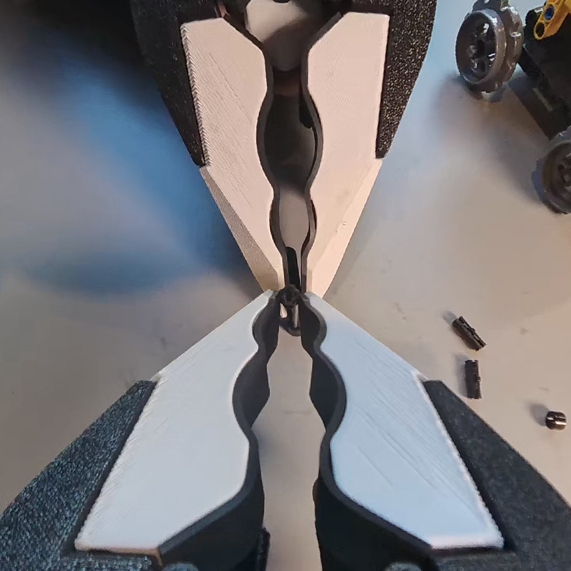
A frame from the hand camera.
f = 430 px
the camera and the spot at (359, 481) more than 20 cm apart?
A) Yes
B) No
B
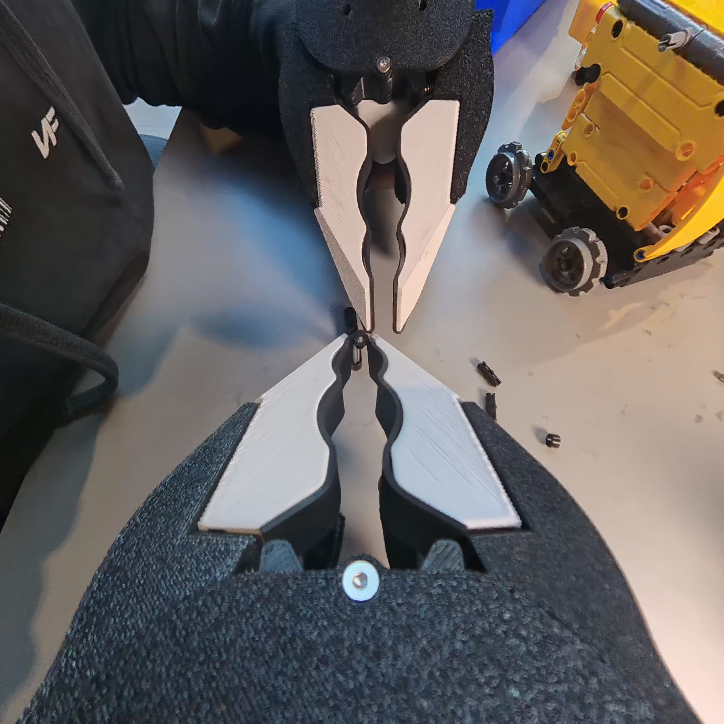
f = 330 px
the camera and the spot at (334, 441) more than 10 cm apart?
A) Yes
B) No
A
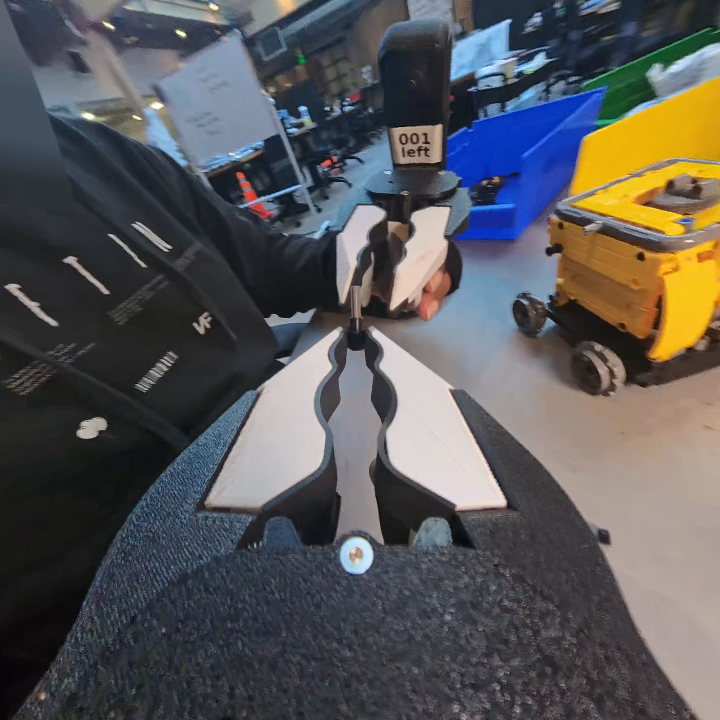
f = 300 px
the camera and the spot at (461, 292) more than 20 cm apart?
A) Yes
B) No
A
